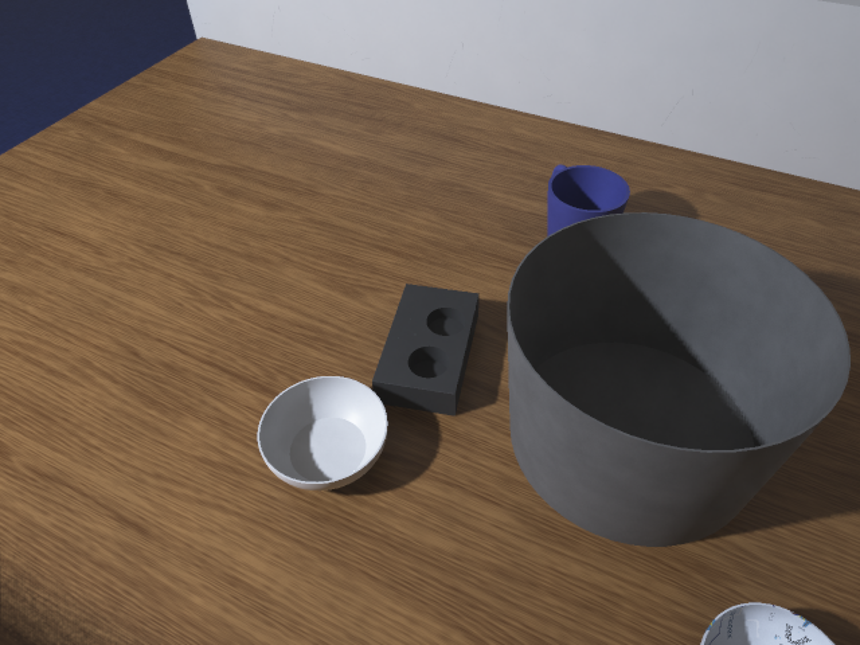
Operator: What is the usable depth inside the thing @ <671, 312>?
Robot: 0.145 metres
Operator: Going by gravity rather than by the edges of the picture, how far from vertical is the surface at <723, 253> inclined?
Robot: 4 degrees
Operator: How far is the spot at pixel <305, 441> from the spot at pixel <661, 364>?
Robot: 0.333 metres
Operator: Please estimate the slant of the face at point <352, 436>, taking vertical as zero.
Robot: 90 degrees
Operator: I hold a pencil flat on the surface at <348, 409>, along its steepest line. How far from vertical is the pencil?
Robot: 45 degrees
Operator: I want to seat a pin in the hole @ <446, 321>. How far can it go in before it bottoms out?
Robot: 0.014 metres
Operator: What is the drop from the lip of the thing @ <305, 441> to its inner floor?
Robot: 0.033 metres
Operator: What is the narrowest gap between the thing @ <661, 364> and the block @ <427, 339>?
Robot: 0.045 metres
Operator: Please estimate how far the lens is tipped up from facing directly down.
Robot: 44 degrees
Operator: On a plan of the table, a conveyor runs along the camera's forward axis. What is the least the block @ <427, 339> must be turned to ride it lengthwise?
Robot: 13 degrees
